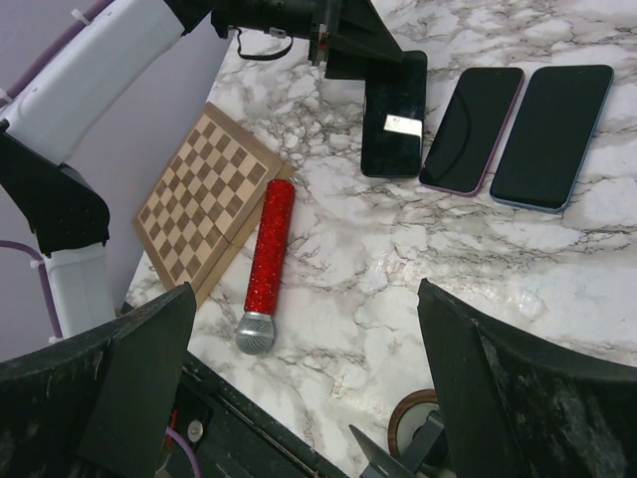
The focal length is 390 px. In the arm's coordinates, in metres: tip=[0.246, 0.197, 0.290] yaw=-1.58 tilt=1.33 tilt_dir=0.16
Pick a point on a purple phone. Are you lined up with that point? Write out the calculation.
Purple phone: pixel (471, 129)
Going straight down, the gripper lands at: (489, 358)
Offset right in the picture ≈ 0.026 m (measured parallel to the ground, though from here the point appears left of the landing spot)
Offset up in the picture ≈ 0.234 m
Picture right, in the arm's axes = (cos(yaw), sin(yaw)) = (cos(-1.58), sin(-1.58)) = (-0.009, -1.000)
Picture up, in the arm's axes = (-sin(yaw), cos(yaw)) = (1.000, -0.009)
Move = offset right × picture right + offset up × picture up = 0.026 × (-0.009, -1.000) + 0.234 × (1.000, -0.009) = (0.234, -0.028) m
New position = tip + move = (0.246, 0.197) + (0.234, -0.028) = (0.480, 0.169) m
Length of the move = √(0.234² + (-0.028)²) = 0.236 m
Lined up (within 0.02 m)? 0.236 ≥ 0.02, so no
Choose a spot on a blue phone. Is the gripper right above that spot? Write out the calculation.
Blue phone: pixel (552, 135)
Going straight down, the gripper lands at: (489, 358)
Offset right in the picture ≈ 0.096 m
Offset up in the picture ≈ 0.196 m
Picture right, in the arm's axes = (cos(yaw), sin(yaw)) = (cos(-1.58), sin(-1.58)) = (-0.009, -1.000)
Picture up, in the arm's axes = (-sin(yaw), cos(yaw)) = (1.000, -0.009)
Move = offset right × picture right + offset up × picture up = 0.096 × (-0.009, -1.000) + 0.196 × (1.000, -0.009) = (0.195, -0.098) m
New position = tip + move = (0.246, 0.197) + (0.195, -0.098) = (0.441, 0.099) m
Length of the move = √(0.195² + (-0.098)²) = 0.218 m
Lined up (within 0.02 m)? 0.218 ≥ 0.02, so no
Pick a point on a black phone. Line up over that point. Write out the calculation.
Black phone: pixel (395, 115)
Going straight down, the gripper lands at: (489, 358)
Offset right in the picture ≈ -0.048 m
Offset up in the picture ≈ 0.274 m
Picture right, in the arm's axes = (cos(yaw), sin(yaw)) = (cos(-1.58), sin(-1.58)) = (-0.009, -1.000)
Picture up, in the arm's axes = (-sin(yaw), cos(yaw)) = (1.000, -0.009)
Move = offset right × picture right + offset up × picture up = -0.048 × (-0.009, -1.000) + 0.274 × (1.000, -0.009) = (0.274, 0.046) m
New position = tip + move = (0.246, 0.197) + (0.274, 0.046) = (0.520, 0.243) m
Length of the move = √(0.274² + 0.046²) = 0.278 m
Lined up before the move (within 0.02 m)? 0.278 ≥ 0.02, so no
